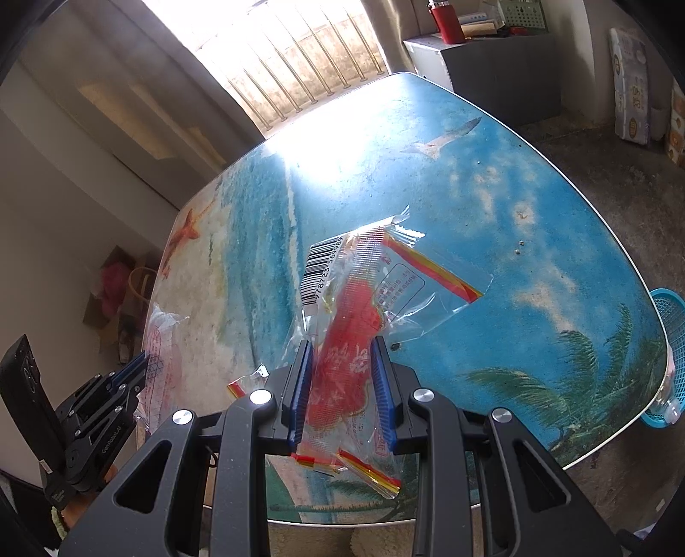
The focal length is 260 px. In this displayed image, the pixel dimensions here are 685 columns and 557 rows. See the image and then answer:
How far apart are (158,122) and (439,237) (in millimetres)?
1210

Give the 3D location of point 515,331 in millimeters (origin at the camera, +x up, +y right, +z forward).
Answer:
(-29, 106, 133)

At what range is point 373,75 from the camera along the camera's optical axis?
1.596 metres

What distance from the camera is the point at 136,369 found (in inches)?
6.52

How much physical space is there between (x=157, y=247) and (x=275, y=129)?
142.7cm

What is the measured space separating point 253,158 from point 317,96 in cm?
181.3

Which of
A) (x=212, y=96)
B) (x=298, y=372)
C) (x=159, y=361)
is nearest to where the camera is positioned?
(x=298, y=372)

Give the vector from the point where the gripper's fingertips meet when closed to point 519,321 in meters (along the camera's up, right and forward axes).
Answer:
(0.014, 0.109, 0.004)

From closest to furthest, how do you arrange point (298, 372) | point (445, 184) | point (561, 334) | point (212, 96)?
1. point (298, 372)
2. point (561, 334)
3. point (445, 184)
4. point (212, 96)

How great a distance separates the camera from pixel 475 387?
131mm

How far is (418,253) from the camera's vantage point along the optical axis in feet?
0.401

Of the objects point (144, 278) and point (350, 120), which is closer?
point (350, 120)

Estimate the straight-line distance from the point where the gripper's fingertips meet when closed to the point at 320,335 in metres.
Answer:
0.022

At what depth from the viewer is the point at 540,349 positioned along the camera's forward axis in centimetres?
12.0

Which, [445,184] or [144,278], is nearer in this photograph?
[445,184]

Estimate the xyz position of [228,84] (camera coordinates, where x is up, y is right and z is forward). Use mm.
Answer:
(1588, -887, 1511)

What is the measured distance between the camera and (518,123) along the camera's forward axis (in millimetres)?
728

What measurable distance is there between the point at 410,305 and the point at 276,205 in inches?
9.73

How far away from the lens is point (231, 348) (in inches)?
9.28

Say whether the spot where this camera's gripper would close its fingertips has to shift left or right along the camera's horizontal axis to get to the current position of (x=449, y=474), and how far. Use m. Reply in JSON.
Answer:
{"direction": "right", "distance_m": 0.024}

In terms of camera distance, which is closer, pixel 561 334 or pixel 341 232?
pixel 561 334

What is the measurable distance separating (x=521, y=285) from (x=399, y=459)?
0.132m

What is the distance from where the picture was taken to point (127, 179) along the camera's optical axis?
88.1cm

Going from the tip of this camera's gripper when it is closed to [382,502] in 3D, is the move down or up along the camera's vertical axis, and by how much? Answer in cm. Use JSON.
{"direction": "down", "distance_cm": 9.8}

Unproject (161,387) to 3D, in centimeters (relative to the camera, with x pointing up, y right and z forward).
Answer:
(-8.7, -15.2, 17.4)

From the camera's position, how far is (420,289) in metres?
0.119

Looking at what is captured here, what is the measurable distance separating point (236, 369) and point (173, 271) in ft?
0.889
